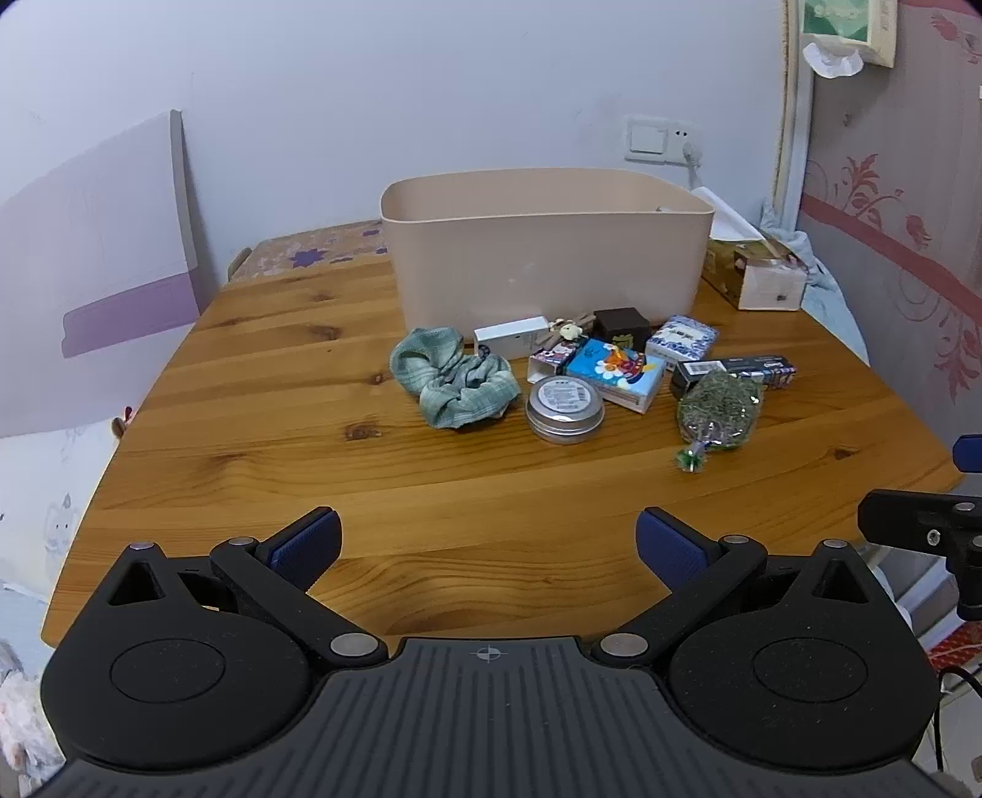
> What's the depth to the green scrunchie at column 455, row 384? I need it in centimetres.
approximately 33.0 cm
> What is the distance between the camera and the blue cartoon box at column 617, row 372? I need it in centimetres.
approximately 32.2 cm
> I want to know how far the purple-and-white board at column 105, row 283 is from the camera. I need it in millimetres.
approximately 592 mm
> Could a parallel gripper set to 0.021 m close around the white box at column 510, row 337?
no
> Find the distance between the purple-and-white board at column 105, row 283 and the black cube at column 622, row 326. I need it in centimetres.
approximately 85.6 cm
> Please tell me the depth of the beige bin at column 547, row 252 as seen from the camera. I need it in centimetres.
approximately 33.4 cm
